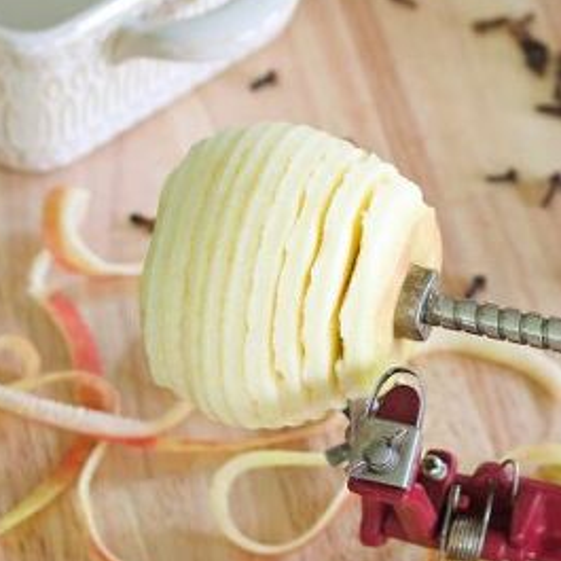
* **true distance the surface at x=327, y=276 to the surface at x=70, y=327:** 6.2 in
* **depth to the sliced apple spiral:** 36.7 in
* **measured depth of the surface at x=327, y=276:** 36.7 in
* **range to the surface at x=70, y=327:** 42.0 in
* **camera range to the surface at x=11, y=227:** 43.0 in
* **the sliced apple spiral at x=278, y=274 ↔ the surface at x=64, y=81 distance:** 6.4 in
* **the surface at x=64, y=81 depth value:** 42.2 in
